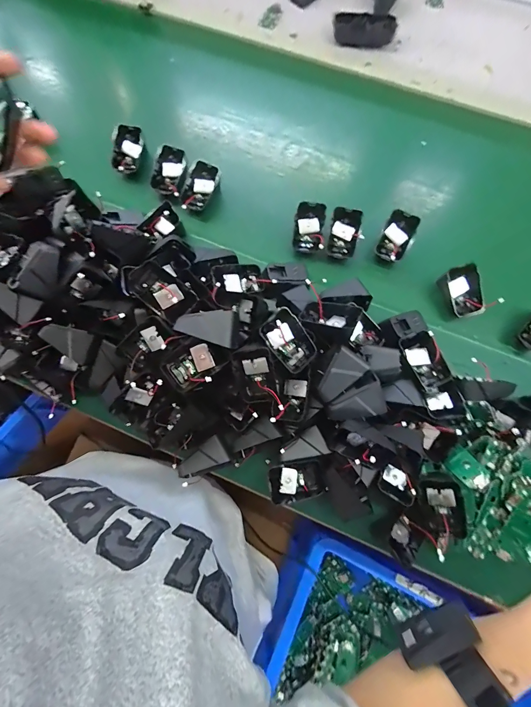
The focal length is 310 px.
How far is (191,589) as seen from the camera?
221mm

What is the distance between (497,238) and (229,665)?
772 millimetres

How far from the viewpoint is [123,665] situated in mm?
170

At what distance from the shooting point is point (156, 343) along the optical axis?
362 millimetres

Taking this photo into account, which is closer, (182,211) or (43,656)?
(43,656)

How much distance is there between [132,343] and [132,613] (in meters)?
0.253

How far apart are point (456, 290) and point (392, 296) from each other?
8.4 centimetres

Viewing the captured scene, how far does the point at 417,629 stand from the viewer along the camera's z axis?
11.22 inches

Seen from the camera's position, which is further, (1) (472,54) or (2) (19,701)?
(1) (472,54)

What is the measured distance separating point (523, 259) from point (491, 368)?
0.340 metres

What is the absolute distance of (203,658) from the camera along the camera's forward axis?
0.642 feet

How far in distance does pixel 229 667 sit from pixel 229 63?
0.823m

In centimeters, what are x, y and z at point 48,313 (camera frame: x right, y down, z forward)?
(-27.0, -5.0, 38.4)

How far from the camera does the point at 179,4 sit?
0.609 metres

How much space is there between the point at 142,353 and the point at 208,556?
0.729 feet

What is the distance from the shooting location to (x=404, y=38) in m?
0.573

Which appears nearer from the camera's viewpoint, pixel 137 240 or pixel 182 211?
pixel 137 240

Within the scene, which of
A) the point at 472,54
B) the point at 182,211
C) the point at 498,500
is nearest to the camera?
the point at 498,500

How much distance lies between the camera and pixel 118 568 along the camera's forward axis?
0.721 feet

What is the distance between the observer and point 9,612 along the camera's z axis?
16.4 centimetres

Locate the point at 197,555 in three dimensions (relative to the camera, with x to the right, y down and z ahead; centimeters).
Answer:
(-5.6, 16.6, 25.4)

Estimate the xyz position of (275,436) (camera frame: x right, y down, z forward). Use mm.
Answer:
(12, 97, 365)

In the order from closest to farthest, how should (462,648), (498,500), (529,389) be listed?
(462,648) < (498,500) < (529,389)
